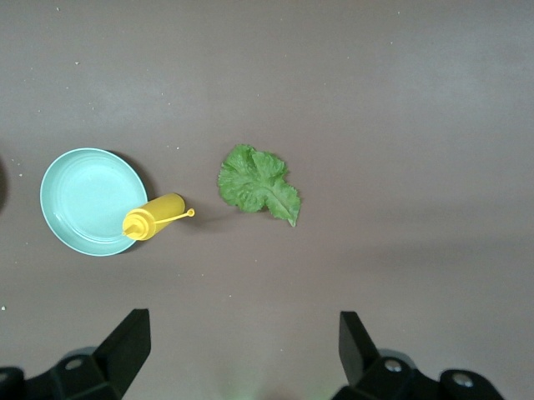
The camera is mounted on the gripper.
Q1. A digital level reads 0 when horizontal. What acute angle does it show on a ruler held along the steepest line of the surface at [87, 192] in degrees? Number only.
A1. 1

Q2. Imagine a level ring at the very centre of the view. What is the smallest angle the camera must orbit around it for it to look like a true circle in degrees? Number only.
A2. 11

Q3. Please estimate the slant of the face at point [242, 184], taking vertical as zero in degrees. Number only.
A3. 84

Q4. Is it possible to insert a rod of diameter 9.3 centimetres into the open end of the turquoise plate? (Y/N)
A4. Y

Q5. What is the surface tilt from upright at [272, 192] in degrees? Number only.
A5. 71

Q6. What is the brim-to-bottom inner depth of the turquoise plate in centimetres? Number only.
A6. 1.9

